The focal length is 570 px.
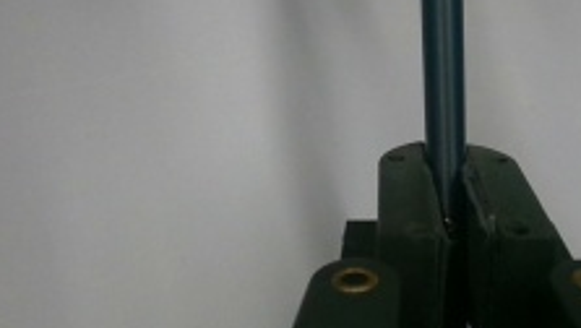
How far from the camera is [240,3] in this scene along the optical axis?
168 mm

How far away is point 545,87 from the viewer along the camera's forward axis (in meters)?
0.15

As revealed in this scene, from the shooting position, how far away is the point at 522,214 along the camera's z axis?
0.242 ft

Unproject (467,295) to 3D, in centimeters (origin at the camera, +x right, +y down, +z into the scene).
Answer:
(2.7, 2.0, 8.3)

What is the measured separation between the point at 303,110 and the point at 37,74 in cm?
6.8

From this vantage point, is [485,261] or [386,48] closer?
[485,261]

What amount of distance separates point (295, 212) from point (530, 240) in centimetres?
7.9

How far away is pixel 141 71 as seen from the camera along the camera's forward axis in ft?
0.52

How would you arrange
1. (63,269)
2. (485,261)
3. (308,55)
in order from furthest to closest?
1. (308,55)
2. (63,269)
3. (485,261)

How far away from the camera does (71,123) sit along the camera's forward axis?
0.15 metres

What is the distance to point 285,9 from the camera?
0.17 m

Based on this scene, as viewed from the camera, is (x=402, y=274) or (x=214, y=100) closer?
(x=402, y=274)

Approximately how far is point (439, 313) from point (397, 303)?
1.3cm

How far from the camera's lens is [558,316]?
6.3 cm

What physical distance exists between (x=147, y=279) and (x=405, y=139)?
0.235 feet

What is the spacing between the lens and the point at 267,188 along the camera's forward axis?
5.69 inches

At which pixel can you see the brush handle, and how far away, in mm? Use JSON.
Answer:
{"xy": [444, 42], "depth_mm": 86}

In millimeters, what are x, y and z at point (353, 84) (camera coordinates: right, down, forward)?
(18, -22, 156)
